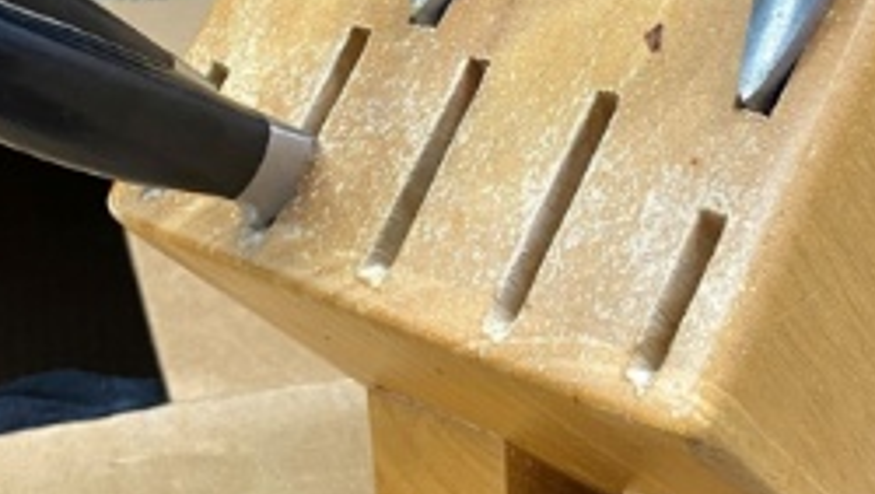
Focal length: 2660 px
Work out how far the rectangular cutout in block near (551, 215) is from the camera's viewpoint.

31.7 centimetres

How far from the camera would you say the spot at pixel (351, 261) is?

32.6 centimetres

Work out how far the spot at pixel (148, 96) is from the camera's viewpoint.

30.9 centimetres

Compute the depth of the spot at pixel (474, 68) in camera coordinates.

33.1 centimetres

Find the depth of the spot at pixel (638, 268).

30.7 centimetres

